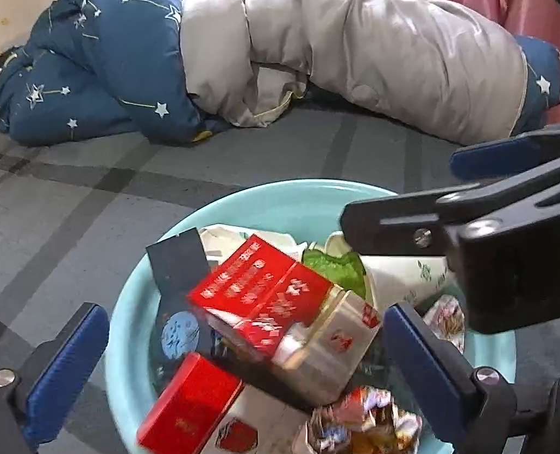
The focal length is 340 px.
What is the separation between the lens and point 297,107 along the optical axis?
1.935ft

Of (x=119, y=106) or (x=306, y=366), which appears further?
(x=119, y=106)

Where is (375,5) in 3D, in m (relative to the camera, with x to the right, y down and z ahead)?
(0.162, -0.345, 0.429)

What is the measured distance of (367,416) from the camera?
13.2cm

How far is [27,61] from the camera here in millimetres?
568

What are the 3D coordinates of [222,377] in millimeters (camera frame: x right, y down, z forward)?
(-26, 73, 148)

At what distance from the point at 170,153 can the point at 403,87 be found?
0.38m

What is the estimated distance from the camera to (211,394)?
0.472 ft

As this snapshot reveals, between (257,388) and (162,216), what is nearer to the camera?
(257,388)

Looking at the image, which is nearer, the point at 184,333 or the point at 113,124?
the point at 184,333

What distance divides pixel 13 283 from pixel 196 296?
32.0cm

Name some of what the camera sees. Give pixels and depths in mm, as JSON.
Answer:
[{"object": "red cigarette carton", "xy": [281, 313], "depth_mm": 152}]

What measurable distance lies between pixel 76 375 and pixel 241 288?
90 mm

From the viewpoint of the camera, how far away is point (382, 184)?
0.42 meters

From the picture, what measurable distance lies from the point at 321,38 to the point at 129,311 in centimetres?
45.6

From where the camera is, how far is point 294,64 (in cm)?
50.3

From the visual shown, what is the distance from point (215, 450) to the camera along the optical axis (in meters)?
0.14

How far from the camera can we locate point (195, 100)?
18.18 inches
